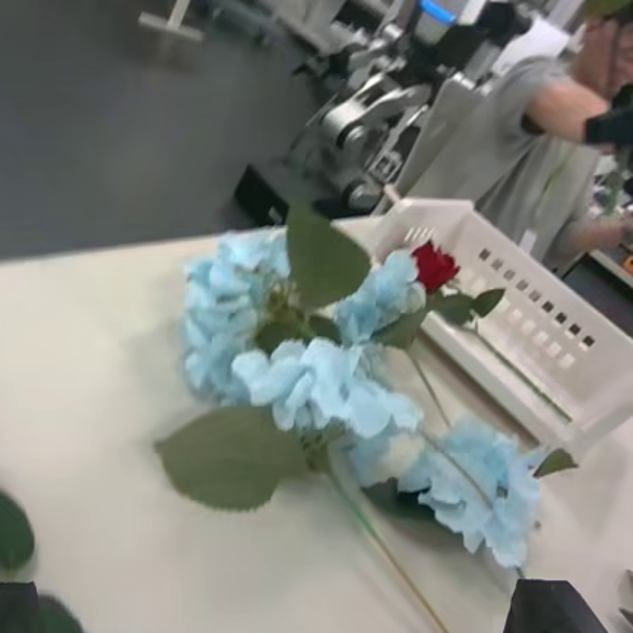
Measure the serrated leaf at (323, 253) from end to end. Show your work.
True size ≈ 8.3 cm
Edge pixels: (302, 205), (343, 297)
Size in pixels = √((343 - 302)² + (297 - 205)²) = 101 px
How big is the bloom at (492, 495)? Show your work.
True size ≈ 10.2 cm
Edge pixels: (418, 457), (535, 517)
Size in pixels = √((535 - 418)² + (517 - 457)²) = 131 px
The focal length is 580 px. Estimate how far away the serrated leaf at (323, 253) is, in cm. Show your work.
Depth = focal length × true size / size in pixels = 580 × 8.3 / 101 = 47.7 cm
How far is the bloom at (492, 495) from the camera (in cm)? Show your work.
Depth = focal length × true size / size in pixels = 580 × 10.2 / 131 = 45.2 cm
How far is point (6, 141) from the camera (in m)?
2.071
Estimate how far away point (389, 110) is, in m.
2.292
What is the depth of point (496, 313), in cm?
89.9
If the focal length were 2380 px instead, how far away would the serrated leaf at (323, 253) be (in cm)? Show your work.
Depth = focal length × true size / size in pixels = 2380 × 8.3 / 101 = 195.6 cm
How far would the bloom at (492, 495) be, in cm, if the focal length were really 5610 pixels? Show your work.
Depth = focal length × true size / size in pixels = 5610 × 10.2 / 131 = 436.8 cm
